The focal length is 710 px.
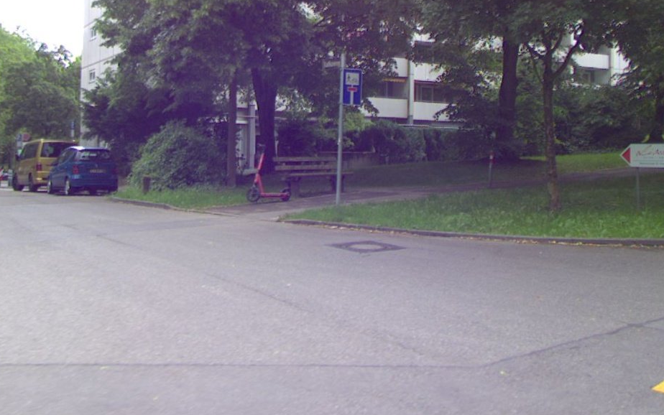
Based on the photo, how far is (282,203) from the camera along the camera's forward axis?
15088mm

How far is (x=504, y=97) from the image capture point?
2677 centimetres

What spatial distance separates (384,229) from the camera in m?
11.6

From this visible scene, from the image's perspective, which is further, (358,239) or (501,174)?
(501,174)

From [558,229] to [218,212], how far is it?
6.05 m

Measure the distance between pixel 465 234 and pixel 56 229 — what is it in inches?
245

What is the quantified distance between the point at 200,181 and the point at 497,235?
37.0 ft

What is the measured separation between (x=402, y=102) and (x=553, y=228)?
36953 mm

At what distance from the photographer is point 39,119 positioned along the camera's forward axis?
62255 mm

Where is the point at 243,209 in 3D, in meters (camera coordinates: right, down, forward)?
(-1.79, 0.03, 14.21)

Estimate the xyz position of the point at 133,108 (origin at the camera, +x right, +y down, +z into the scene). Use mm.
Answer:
(-8498, -4047, 29552)

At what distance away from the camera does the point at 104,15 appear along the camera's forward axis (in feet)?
76.8

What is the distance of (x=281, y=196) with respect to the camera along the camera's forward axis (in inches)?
621

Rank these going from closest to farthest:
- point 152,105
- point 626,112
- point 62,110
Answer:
point 152,105
point 626,112
point 62,110

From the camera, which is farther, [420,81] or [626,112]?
[420,81]

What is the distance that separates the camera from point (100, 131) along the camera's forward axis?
33.0 meters

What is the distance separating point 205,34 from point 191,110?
1349cm

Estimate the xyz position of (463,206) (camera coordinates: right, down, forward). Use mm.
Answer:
(2434, -57, 14079)

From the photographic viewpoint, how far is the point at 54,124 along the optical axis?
62.1 meters

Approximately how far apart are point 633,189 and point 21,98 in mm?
62632

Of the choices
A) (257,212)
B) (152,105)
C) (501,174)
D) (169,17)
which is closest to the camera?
(257,212)

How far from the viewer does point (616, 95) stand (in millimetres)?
45242

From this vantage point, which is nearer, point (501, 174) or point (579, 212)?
point (579, 212)
